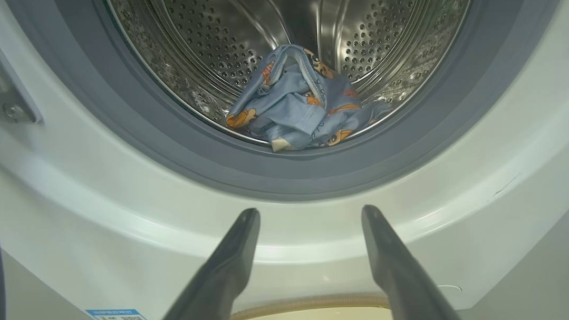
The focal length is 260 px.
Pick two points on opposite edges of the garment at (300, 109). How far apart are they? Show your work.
Real size ≈ 12.5 cm
Endpoints: (252, 77), (344, 138)
Size in pixels = √((344 − 252)² + (138 − 77)²) = 110 px
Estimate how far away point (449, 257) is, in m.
0.300
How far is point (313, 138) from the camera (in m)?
0.273
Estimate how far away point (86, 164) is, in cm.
20.3
